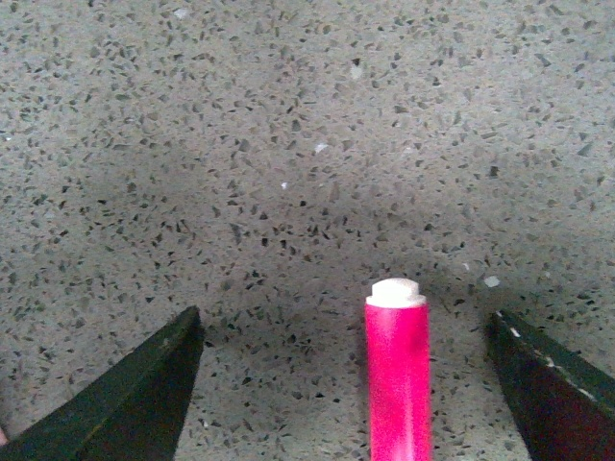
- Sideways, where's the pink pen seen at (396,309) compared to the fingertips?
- 1.3 cm to the right, approximately.
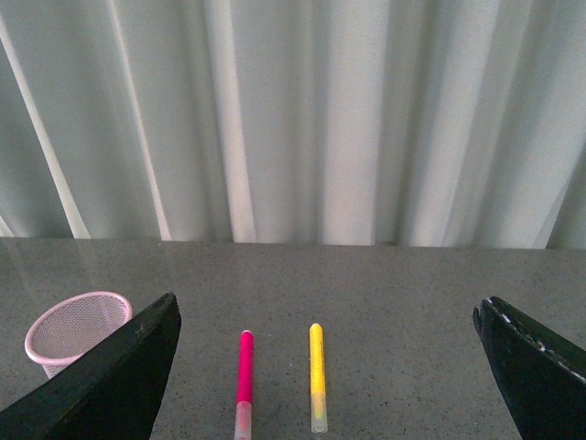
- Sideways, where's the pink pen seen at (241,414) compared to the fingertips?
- 6.0 cm to the left, approximately.
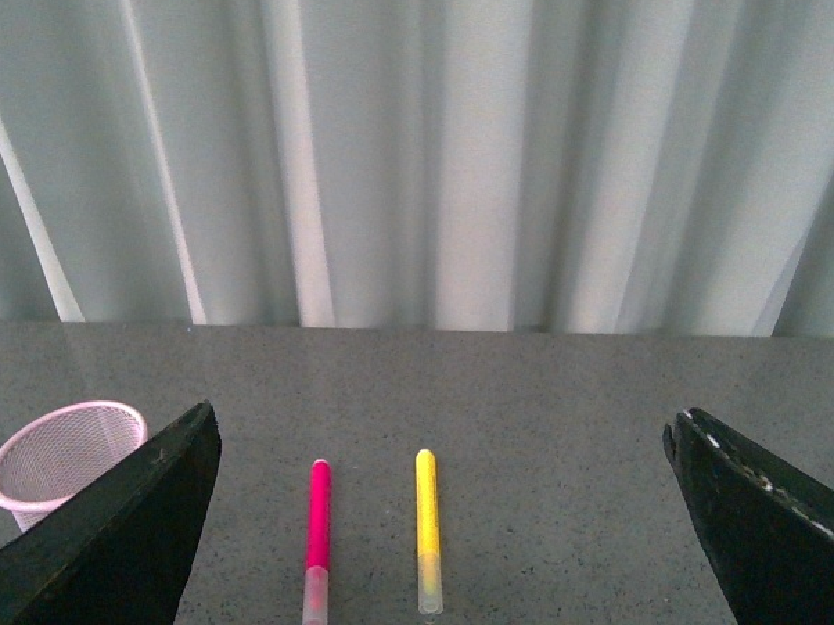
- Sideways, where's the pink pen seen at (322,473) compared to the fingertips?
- 6.5 cm to the left, approximately.
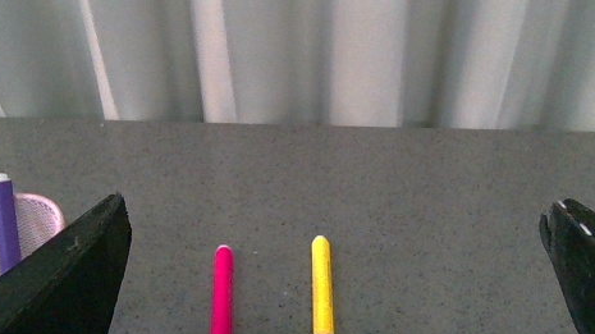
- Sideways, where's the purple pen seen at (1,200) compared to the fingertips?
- 20.0 cm to the left, approximately.
